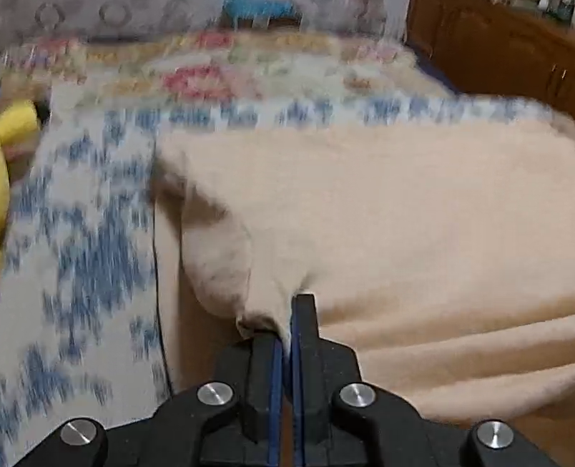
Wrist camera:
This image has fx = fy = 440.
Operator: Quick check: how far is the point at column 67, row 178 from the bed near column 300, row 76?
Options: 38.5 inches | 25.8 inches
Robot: 38.5 inches
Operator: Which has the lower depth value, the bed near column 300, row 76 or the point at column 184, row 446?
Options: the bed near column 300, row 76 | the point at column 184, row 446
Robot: the point at column 184, row 446
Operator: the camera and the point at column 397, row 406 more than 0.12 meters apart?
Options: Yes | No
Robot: No
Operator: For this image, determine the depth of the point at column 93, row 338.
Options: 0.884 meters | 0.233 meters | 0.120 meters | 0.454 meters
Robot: 0.233 meters
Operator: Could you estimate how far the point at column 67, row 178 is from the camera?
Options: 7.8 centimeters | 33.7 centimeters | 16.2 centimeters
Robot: 33.7 centimeters
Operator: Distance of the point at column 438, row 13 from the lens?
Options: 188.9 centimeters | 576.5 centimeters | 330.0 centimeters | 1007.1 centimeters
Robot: 188.9 centimeters
